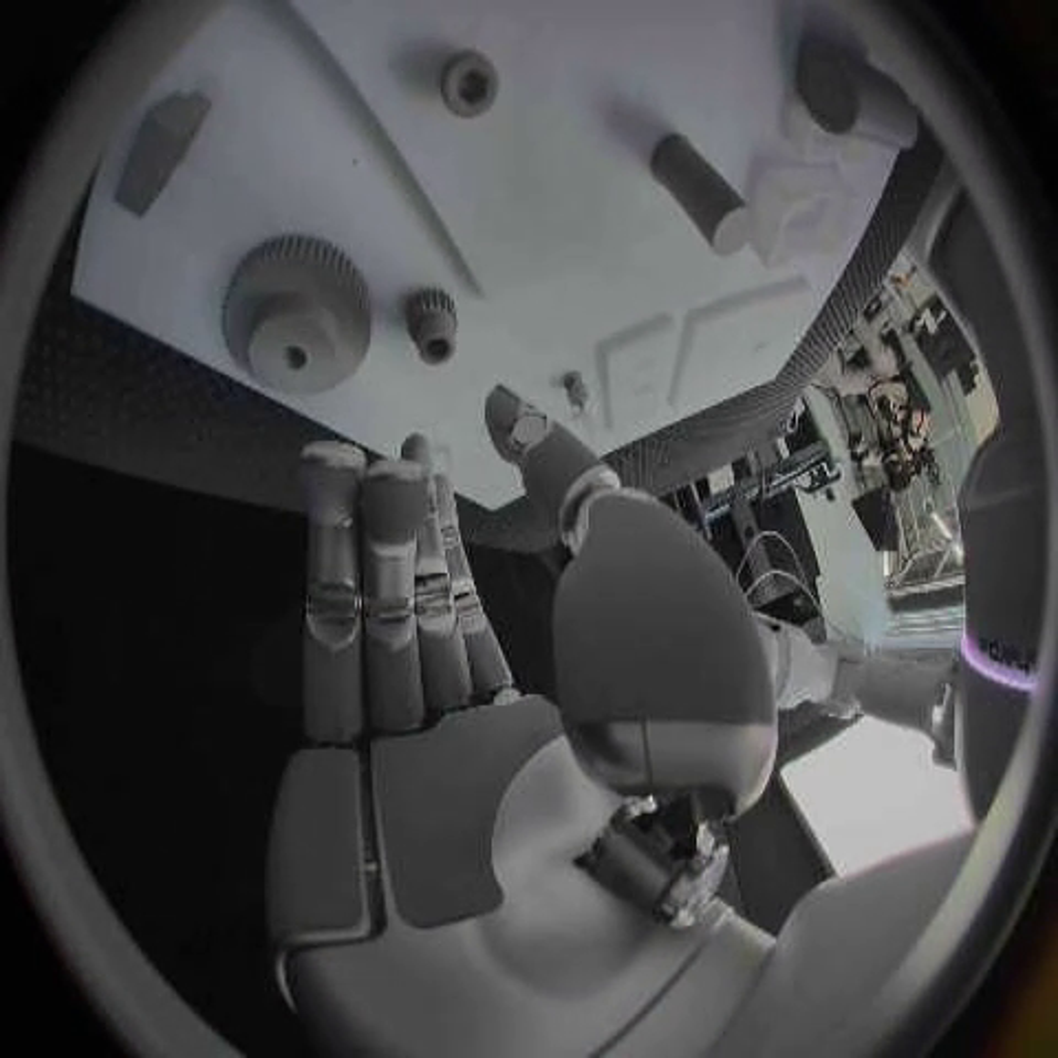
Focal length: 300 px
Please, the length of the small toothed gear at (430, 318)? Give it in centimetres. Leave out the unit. 2.7
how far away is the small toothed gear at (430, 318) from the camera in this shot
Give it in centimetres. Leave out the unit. 10.3
